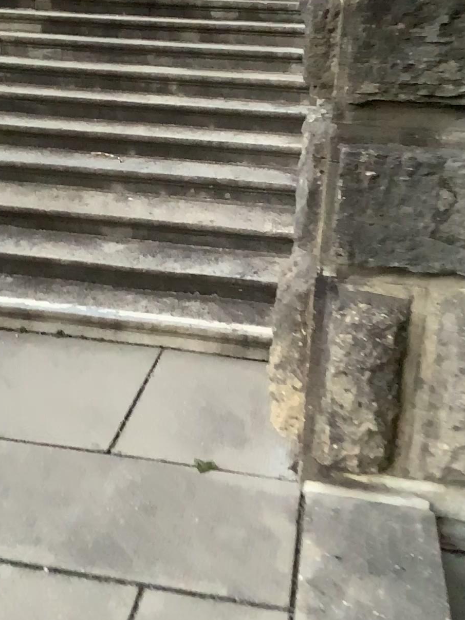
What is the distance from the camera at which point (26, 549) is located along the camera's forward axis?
232 cm

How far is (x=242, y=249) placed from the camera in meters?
4.10

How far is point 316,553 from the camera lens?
240 cm

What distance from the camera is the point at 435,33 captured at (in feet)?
6.98

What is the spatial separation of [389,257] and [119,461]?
1150 millimetres

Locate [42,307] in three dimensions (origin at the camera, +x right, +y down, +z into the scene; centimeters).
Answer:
(-88, -1, 378)

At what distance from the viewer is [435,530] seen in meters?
2.64

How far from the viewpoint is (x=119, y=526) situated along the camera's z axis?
2461 mm

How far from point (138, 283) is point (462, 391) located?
1.92 metres

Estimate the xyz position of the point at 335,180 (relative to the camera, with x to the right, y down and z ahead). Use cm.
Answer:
(30, -38, 239)

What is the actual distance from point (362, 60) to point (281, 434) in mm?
1410

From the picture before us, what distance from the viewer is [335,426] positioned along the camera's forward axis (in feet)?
8.41

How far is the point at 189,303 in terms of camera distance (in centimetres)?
383

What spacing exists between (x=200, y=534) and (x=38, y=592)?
50cm

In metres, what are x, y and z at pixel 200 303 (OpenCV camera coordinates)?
(-0.15, -0.03, 3.83)

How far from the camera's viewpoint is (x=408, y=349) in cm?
247
